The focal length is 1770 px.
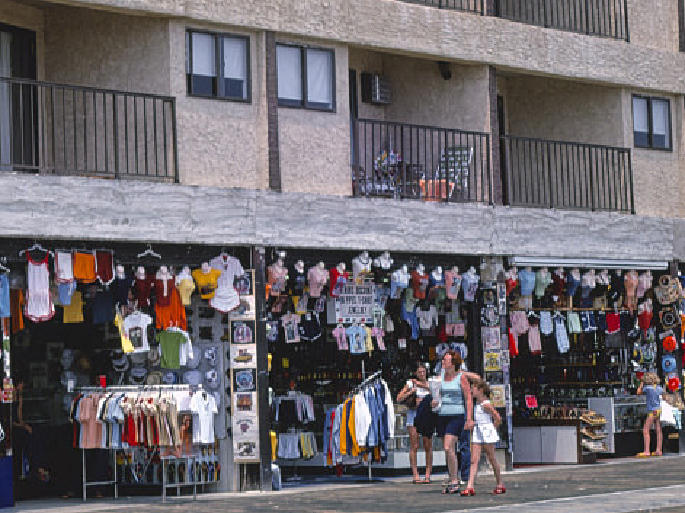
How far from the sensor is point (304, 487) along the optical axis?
79.9 ft

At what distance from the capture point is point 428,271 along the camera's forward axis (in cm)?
2612

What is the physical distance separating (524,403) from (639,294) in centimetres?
263

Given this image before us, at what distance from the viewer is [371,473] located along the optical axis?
26.0 metres

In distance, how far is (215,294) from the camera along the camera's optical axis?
74.9ft

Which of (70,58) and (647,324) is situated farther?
(647,324)

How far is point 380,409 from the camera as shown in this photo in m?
24.4

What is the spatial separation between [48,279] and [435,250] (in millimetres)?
7147

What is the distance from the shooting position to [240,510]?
20129 millimetres

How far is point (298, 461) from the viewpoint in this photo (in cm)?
2581

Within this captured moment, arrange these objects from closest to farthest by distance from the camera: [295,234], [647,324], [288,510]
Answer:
[288,510], [295,234], [647,324]

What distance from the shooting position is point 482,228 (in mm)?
26721

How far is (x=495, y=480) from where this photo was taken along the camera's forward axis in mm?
24573

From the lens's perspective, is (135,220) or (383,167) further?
(383,167)

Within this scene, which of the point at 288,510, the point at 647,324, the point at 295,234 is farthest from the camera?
the point at 647,324

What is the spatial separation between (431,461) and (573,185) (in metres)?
8.14

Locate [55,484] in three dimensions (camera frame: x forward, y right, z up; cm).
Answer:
(2340, -379, -302)

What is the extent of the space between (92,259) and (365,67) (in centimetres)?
813

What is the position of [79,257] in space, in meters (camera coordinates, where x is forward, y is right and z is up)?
(21.06, -3.15, -0.02)

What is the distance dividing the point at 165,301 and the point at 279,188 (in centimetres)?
253

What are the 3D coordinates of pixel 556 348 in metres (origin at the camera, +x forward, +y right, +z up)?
(29.63, 3.53, -1.51)

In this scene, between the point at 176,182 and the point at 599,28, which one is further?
the point at 599,28

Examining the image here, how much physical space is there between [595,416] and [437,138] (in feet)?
17.2
